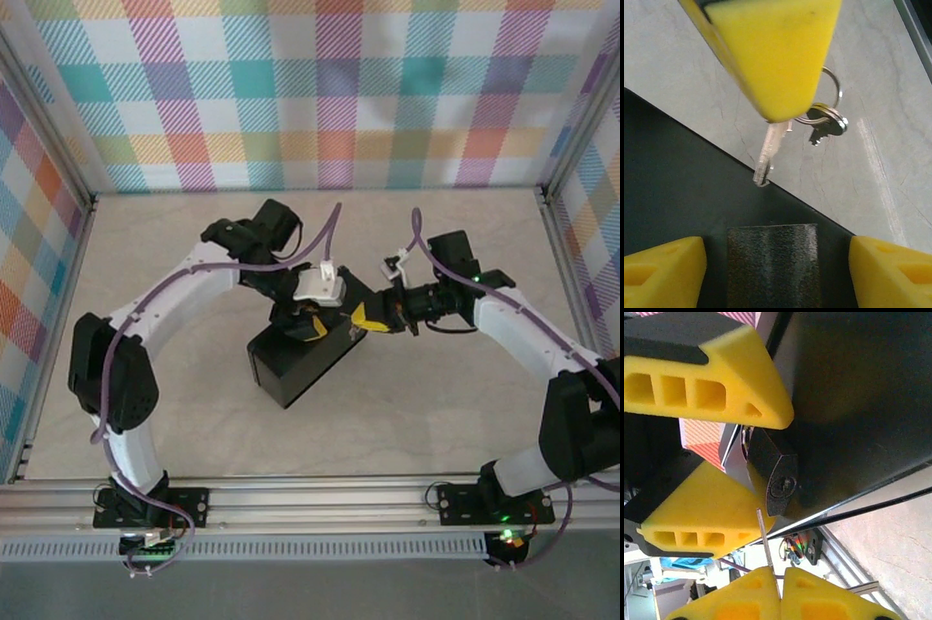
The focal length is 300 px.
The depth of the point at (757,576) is 8.2cm.
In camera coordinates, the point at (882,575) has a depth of 35.4cm.
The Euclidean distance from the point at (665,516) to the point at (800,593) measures 9.1cm.
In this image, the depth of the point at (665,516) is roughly 14.0cm.
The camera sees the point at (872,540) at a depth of 36.5cm.
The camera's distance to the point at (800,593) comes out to 7.3cm.
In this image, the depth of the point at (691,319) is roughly 10.5cm.
